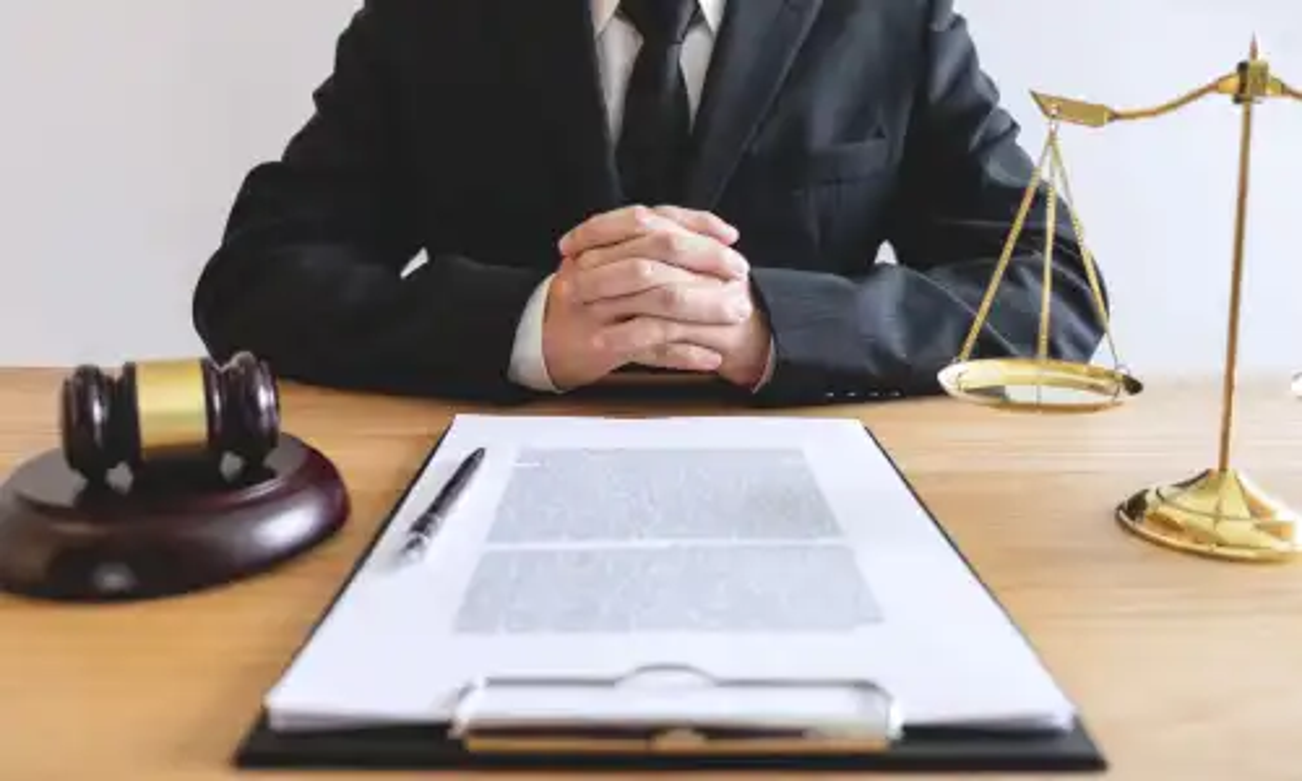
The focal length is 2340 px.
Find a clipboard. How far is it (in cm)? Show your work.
Location: (673, 740)
Opposite edges: (259, 717), (1094, 740)
Span in pixels = sqrt((1094 - 259)^2 + (740 - 717)^2) = 835 px
Physical span ≈ 24.1 cm
Distance from the camera = focal length * physical span / span in pixels = 2340 * 24.1 / 835 = 67.5 cm
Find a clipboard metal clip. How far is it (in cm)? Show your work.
Location: (670, 714)
Opposite edges: (457, 714), (899, 719)
Span in pixels = sqrt((899 - 457)^2 + (719 - 714)^2) = 442 px
Physical span ≈ 12.8 cm
Distance from the camera = focal length * physical span / span in pixels = 2340 * 12.8 / 442 = 67.8 cm
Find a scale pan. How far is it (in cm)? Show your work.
Location: (1037, 383)
Opposite edges: (941, 381), (1141, 391)
Span in pixels = sqrt((1141 - 941)^2 + (391 - 381)^2) = 200 px
Physical span ≈ 7.9 cm
Distance from the camera = focal length * physical span / span in pixels = 2340 * 7.9 / 200 = 92.4 cm
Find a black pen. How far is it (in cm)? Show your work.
Location: (441, 506)
Opposite edges: (407, 558), (483, 449)
Span in pixels = sqrt((483 - 407)^2 + (558 - 449)^2) = 133 px
Physical span ≈ 4.7 cm
Distance from the camera = focal length * physical span / span in pixels = 2340 * 4.7 / 133 = 82.7 cm
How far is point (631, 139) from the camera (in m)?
1.283
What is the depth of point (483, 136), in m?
1.324
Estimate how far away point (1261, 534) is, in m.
0.842
